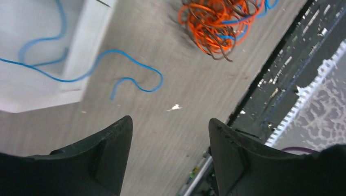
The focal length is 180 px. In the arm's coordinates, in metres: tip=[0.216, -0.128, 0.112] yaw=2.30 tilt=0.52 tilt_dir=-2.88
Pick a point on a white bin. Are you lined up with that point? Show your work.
White bin: pixel (36, 86)
Spot straight below the gripper: (152, 82)
Offset right in the picture ≈ -0.115 m
Offset up in the picture ≈ 0.022 m (as if seen from straight overhead; perspective puts the point's pixel below the landing spot)
Picture right, in the arm's axes = (cos(yaw), sin(yaw)) = (cos(2.30), sin(2.30)) = (-0.666, 0.746)
Picture up, in the arm's axes = (-sin(yaw), cos(yaw)) = (-0.746, -0.666)
Move = offset right * picture right + offset up * picture up = -0.115 * (-0.666, 0.746) + 0.022 * (-0.746, -0.666) = (0.060, -0.100) m
Target = tip + move = (0.216, -0.128) + (0.060, -0.100) = (0.276, -0.228) m
Distance to move = sqrt(0.060^2 + (-0.100)^2) = 0.117 m
Lined up (within 0.02 m)? 0.117 >= 0.02, so no
